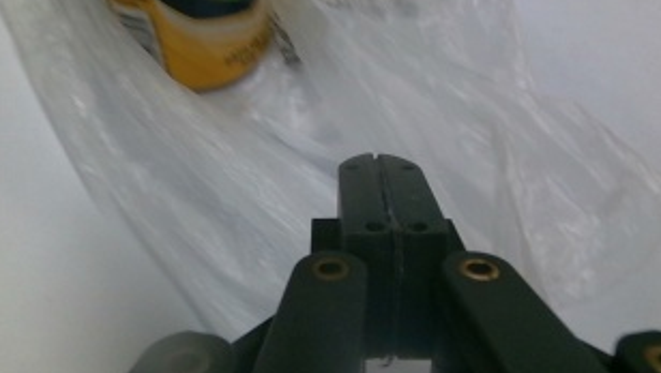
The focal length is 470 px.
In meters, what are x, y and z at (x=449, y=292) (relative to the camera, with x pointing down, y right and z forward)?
(0.016, 0.018, 0.069)

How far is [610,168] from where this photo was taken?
17.5cm

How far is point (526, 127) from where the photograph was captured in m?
0.183

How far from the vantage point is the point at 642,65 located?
0.645 ft

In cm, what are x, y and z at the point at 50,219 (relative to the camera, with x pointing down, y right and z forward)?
(1.2, -10.0, 16.7)

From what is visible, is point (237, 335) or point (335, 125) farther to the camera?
point (335, 125)

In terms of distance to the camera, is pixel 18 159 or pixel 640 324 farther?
pixel 18 159

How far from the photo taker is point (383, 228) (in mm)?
84

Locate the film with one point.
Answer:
[310,166]

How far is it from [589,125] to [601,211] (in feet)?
0.118

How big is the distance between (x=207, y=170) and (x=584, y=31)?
17.6 cm

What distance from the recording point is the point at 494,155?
178 mm

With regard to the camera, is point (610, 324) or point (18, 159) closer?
point (610, 324)

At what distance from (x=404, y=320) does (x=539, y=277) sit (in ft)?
0.316

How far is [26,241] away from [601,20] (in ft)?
0.833

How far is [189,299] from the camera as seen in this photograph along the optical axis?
5.86 inches

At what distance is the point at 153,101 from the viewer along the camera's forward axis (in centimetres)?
18.0

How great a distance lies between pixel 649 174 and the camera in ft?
0.566
